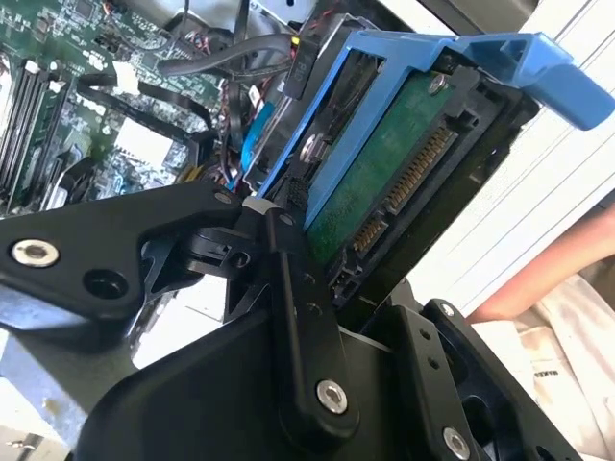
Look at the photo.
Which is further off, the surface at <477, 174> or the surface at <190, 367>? The surface at <477, 174>
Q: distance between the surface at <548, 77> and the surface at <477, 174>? 2.4 centimetres
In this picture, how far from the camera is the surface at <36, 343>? 6.2 centimetres
